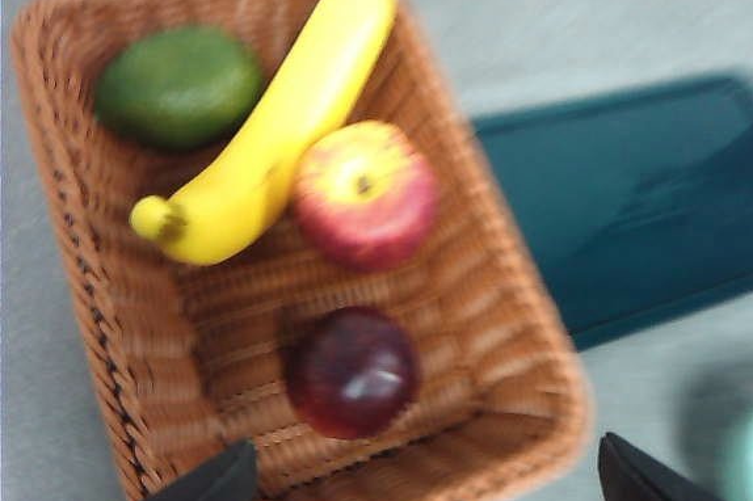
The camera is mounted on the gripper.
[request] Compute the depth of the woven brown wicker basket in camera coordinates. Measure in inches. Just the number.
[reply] 9.8
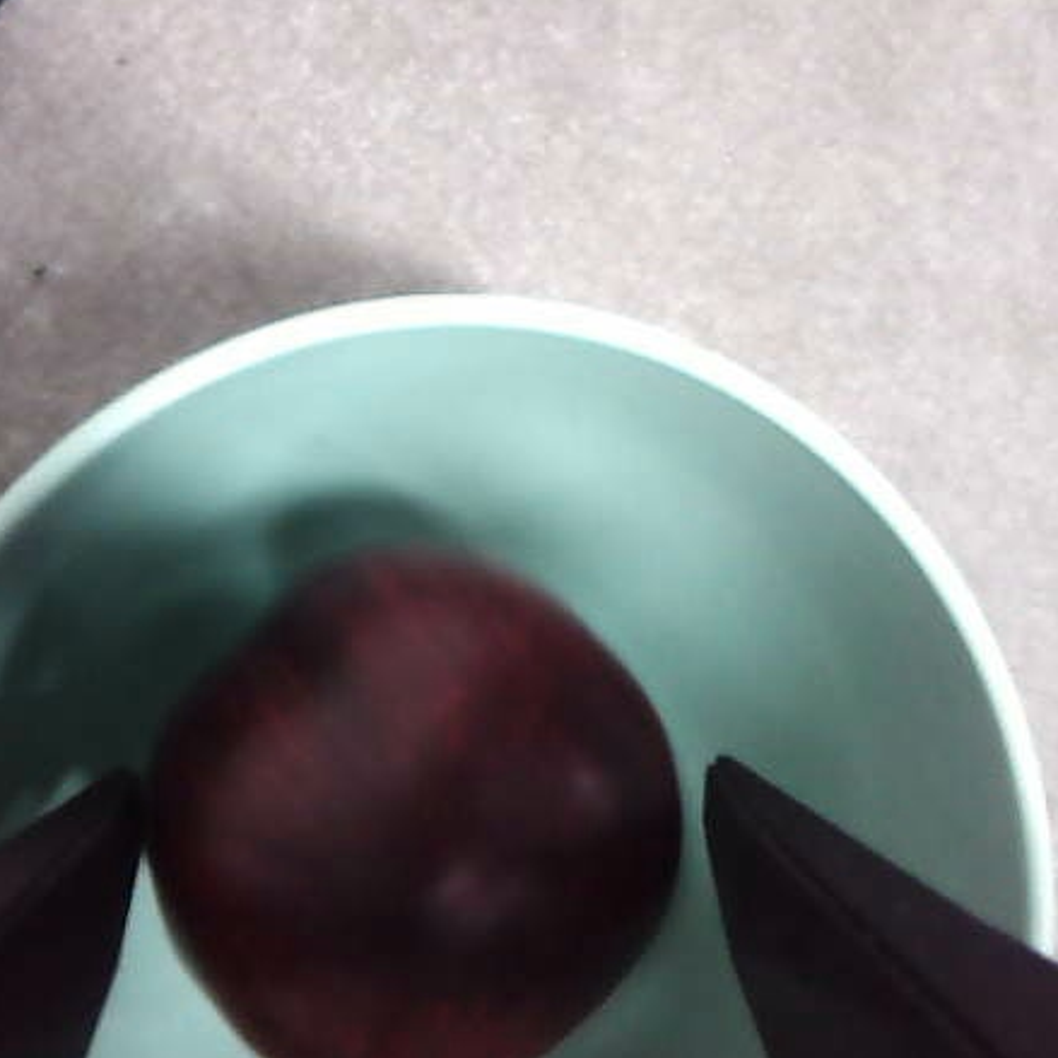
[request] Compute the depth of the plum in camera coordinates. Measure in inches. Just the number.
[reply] 3.9
